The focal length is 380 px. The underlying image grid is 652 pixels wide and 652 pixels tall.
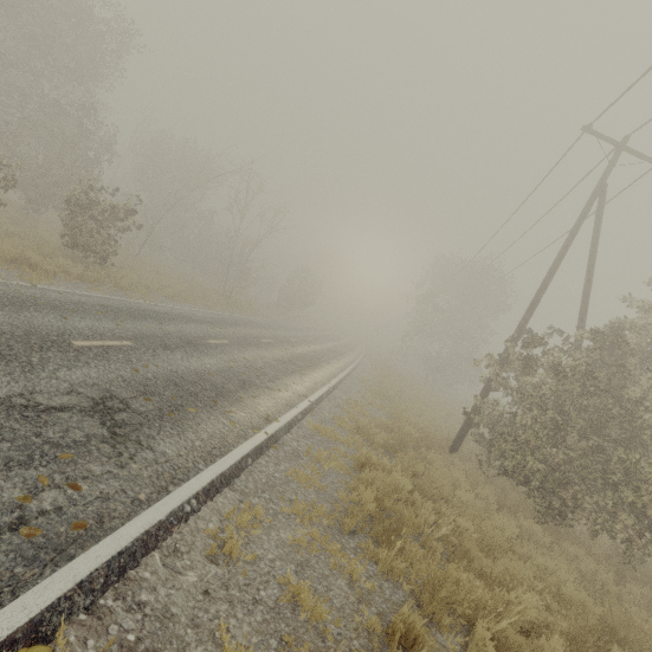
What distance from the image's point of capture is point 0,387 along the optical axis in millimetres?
4553

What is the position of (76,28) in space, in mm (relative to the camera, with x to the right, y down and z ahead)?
(-13413, -15981, 19866)

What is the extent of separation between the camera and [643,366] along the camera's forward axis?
10814 mm

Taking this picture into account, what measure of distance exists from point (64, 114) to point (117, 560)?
24.6 m

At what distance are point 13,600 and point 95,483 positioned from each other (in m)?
1.35

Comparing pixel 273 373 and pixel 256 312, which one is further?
pixel 256 312

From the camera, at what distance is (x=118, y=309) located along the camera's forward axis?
1083cm

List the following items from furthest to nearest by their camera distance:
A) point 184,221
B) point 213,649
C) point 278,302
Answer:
point 278,302, point 184,221, point 213,649

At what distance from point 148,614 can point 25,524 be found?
3.96 ft

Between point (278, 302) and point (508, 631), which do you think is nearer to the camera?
point (508, 631)

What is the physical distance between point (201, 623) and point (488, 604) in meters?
3.64

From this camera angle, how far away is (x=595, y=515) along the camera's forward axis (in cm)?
866

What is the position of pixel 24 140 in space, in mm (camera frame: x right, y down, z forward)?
(-17006, -10501, 21101)

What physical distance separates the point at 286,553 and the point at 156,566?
1.56 meters

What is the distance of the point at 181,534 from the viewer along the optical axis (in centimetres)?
396

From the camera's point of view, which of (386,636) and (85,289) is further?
(85,289)

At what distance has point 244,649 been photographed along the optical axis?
2962 mm

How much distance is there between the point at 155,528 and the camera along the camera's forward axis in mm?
3763

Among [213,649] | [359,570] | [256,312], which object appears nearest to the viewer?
[213,649]

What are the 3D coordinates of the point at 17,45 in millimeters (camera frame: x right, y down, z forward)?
(-15750, -14327, 18914)

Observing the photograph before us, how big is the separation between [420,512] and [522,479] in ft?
13.6
